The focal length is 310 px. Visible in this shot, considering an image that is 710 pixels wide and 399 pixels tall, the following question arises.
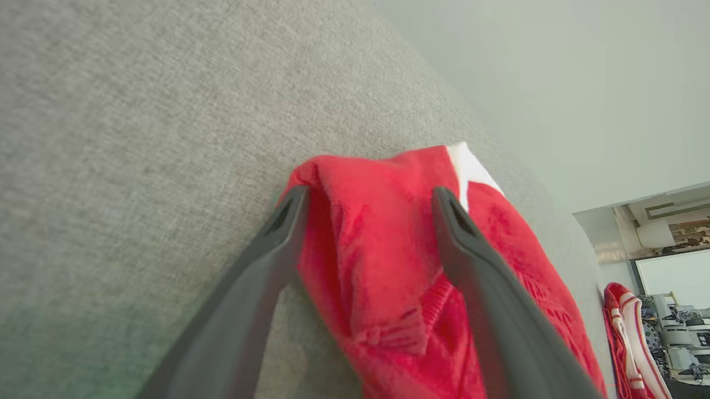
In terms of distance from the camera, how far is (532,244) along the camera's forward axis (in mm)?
180

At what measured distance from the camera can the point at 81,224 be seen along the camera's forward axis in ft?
0.258

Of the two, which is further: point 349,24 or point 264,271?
point 349,24

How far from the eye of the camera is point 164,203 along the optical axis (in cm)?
9.3

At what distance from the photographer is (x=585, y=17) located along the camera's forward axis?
47.0cm

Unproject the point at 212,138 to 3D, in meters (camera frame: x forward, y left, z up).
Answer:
(0.107, 0.051, 0.022)

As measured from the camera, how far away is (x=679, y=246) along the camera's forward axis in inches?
127.67

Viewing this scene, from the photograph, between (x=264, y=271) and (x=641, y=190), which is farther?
(x=641, y=190)

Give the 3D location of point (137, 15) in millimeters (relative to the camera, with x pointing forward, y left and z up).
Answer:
(101, 76, 64)

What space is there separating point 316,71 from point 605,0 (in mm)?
570

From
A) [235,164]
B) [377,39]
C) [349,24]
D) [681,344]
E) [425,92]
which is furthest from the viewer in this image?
[681,344]

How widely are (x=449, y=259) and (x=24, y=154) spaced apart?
0.115 metres

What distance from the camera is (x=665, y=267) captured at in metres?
2.960

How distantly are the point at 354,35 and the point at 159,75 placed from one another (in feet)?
0.422

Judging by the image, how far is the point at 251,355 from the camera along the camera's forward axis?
0.221ft

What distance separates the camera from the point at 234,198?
107 millimetres

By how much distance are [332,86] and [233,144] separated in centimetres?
6.8

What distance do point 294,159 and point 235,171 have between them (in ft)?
0.087

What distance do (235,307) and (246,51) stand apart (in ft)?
0.356

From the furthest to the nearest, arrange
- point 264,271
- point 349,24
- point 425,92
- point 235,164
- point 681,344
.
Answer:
1. point 681,344
2. point 425,92
3. point 349,24
4. point 235,164
5. point 264,271

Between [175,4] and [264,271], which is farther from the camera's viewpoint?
[175,4]

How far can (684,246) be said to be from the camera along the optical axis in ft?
10.510

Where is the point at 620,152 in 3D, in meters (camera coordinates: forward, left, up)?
(0.725, -0.668, 0.118)
